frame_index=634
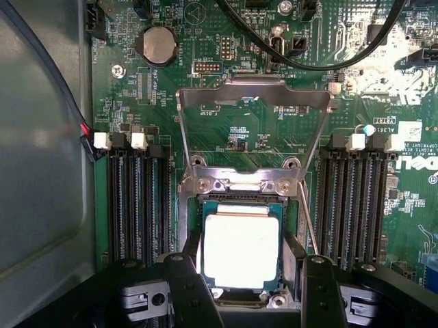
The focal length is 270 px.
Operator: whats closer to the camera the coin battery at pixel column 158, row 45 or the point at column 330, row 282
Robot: The point at column 330, row 282 is the nearer one.
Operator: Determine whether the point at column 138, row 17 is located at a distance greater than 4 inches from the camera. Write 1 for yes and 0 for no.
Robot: 1
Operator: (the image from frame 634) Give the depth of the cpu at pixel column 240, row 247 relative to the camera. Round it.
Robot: 6 inches or so.
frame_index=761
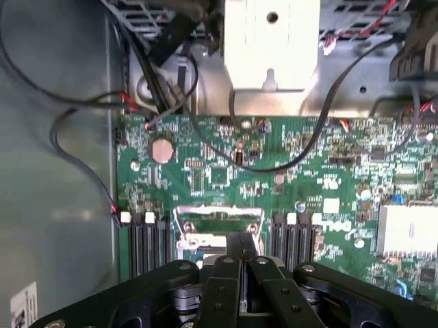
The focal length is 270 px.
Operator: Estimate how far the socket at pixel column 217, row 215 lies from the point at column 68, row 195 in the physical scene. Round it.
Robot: My estimate is 5 inches.
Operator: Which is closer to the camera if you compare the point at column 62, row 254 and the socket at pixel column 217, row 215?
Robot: The point at column 62, row 254 sits closer.
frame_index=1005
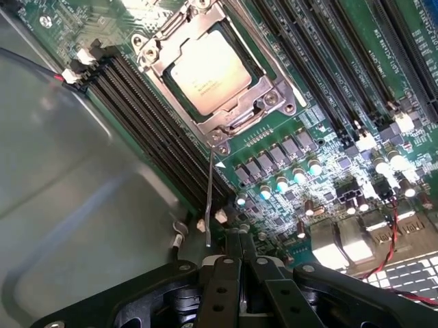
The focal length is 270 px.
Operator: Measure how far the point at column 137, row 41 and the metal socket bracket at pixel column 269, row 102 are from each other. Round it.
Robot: 4 inches or so.
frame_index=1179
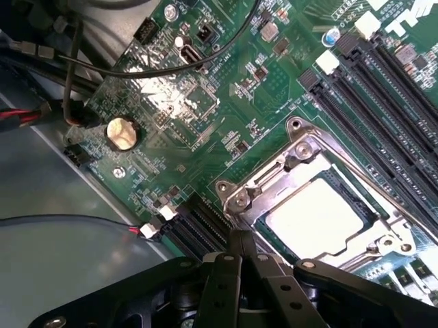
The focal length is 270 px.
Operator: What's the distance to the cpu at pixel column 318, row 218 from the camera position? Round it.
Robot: About 6 inches from the camera.
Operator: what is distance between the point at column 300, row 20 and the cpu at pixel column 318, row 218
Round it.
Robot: Around 4 inches.
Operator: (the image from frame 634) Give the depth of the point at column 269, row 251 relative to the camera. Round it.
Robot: The depth is 6 inches.
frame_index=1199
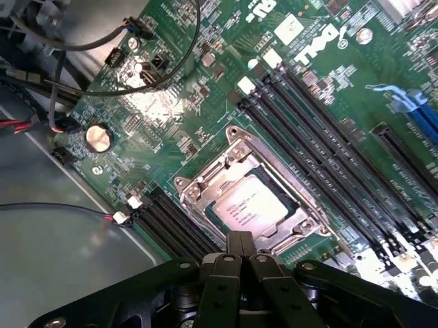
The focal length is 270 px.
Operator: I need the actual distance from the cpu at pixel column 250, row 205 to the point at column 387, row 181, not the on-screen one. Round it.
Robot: Straight line: 4 inches.
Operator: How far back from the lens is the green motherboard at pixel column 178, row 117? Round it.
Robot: Its depth is about 7 inches.
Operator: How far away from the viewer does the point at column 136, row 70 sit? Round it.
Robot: The depth is 7 inches.
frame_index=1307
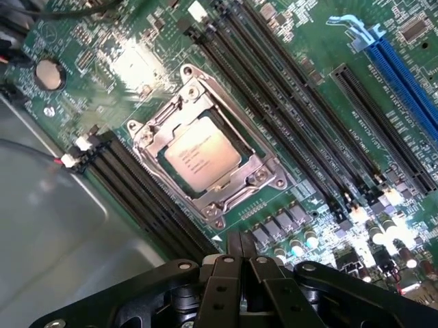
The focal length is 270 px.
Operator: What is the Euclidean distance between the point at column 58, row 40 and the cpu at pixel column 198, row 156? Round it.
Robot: Approximately 5 inches.
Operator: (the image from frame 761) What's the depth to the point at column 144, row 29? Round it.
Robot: 8 inches.
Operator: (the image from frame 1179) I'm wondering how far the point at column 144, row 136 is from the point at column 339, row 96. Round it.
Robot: It comes to 4 inches.
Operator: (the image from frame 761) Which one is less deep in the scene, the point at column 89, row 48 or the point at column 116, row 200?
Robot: The point at column 89, row 48 is closer to the camera.
